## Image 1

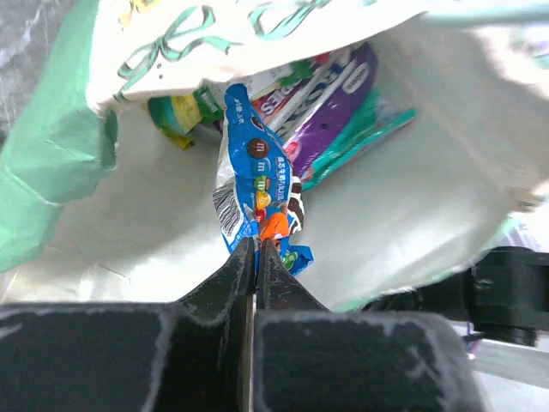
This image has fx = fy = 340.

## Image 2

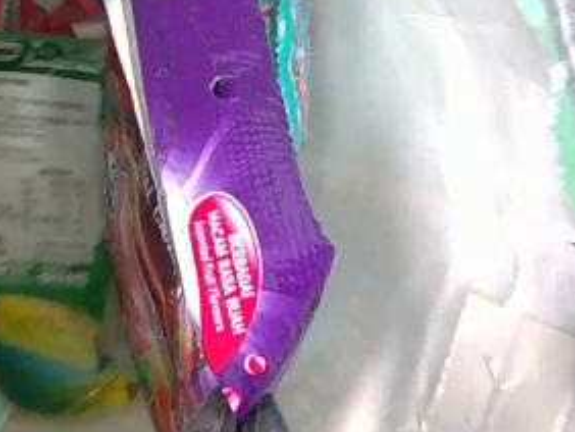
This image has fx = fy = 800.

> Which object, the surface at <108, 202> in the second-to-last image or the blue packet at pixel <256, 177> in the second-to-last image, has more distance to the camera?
The surface at <108, 202> in the second-to-last image
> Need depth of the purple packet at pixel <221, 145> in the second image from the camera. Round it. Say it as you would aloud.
Fourteen centimetres
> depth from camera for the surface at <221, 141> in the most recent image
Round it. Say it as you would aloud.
Fourteen centimetres
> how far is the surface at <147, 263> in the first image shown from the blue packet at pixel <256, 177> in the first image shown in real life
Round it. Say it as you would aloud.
Fifteen centimetres
